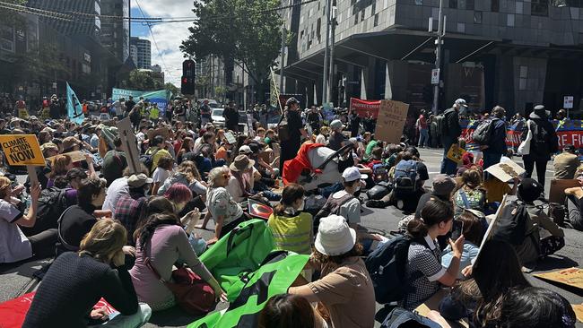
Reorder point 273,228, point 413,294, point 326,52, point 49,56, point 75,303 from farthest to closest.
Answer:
point 49,56
point 326,52
point 273,228
point 413,294
point 75,303

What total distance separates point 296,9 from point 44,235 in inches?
2360

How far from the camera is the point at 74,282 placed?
362cm

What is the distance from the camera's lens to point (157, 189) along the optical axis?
855cm

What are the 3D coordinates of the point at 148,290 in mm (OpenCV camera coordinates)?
(-1337, 1186, 4977)

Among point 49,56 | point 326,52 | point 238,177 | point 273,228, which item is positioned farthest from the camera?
point 49,56

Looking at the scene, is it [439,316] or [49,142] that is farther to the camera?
[49,142]

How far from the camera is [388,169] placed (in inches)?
467

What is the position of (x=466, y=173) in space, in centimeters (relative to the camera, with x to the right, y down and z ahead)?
(240, 13, 729)

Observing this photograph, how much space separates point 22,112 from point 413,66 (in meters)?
23.4

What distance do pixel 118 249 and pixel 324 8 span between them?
47.9 m

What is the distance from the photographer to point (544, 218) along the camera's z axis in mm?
6805

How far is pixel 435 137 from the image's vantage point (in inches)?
907

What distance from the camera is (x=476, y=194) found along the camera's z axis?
7.15 meters

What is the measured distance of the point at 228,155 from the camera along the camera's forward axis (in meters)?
12.3

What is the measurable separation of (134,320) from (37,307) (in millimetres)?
773

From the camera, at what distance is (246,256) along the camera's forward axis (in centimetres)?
561

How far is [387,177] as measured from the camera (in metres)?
11.6

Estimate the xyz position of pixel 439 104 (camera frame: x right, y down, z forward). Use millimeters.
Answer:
(9572, -3846, 34344)

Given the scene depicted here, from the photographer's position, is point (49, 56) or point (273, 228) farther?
point (49, 56)

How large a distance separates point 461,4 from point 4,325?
3590 cm

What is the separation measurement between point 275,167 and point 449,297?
29.5ft
